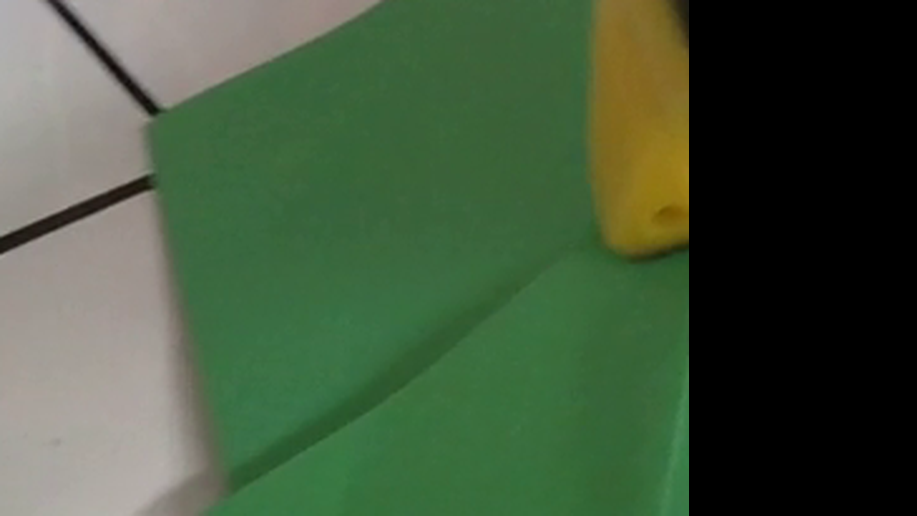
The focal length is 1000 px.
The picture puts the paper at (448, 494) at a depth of 0.124 m.
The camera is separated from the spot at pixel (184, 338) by 0.185 m.
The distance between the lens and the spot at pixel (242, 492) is 0.154 m.
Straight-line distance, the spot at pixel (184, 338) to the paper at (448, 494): 0.075 m.
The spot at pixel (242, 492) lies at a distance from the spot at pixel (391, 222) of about 0.065 m.
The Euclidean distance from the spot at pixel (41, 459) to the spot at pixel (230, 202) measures 0.063 m.
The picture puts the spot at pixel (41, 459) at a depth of 0.167 m.
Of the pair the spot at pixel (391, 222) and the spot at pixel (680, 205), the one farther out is the spot at pixel (391, 222).
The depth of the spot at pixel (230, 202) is 0.204 m.
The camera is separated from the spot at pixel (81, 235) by 0.198 m.
